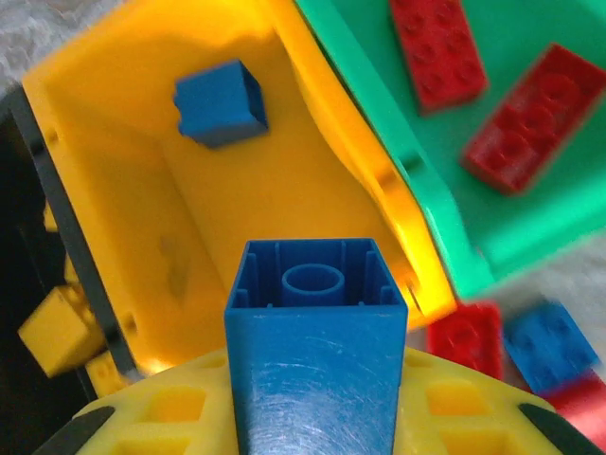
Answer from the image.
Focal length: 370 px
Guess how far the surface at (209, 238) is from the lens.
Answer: 22.2 cm
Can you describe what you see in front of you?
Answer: My yellow gripper is holding a blue toy brick near a yellow bin with another blue brick inside, beside a green bin with red bricks and a black bin with yellow ones.
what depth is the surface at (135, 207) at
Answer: 17.8 cm
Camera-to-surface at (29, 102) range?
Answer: 16.5 cm
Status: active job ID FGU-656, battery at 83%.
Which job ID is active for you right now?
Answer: FGU-656
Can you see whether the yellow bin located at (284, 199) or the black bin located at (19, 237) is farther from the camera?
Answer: the black bin
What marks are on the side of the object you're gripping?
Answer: Fine light scratches
